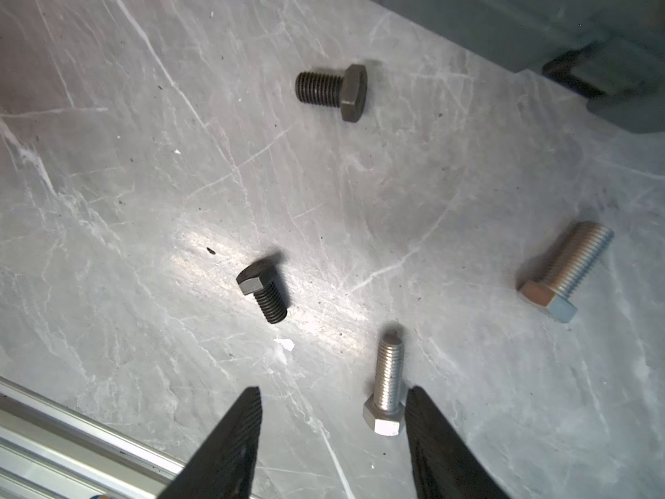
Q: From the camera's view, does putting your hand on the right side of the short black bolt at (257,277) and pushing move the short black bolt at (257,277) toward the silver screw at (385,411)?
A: no
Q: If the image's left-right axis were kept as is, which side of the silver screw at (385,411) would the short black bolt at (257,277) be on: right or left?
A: left
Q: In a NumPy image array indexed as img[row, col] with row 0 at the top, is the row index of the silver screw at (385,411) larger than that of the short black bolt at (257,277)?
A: yes
